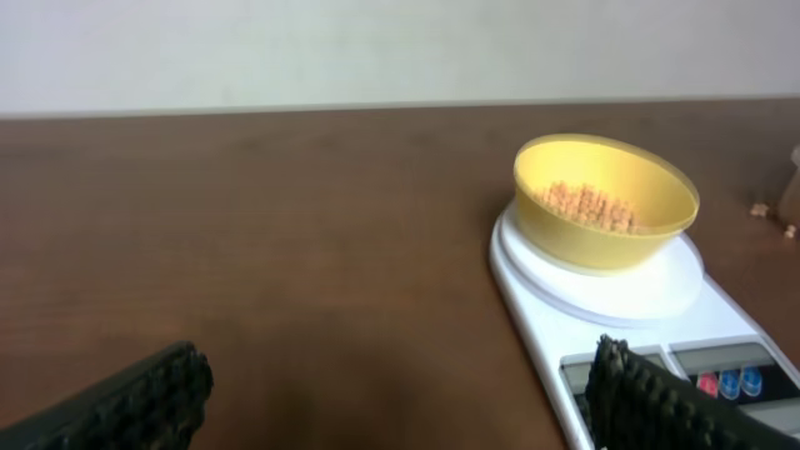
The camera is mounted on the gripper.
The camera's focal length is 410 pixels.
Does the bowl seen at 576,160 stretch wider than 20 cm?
no

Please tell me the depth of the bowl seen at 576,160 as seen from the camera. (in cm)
32.2 cm

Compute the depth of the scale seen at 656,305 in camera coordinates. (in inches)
10.3 in

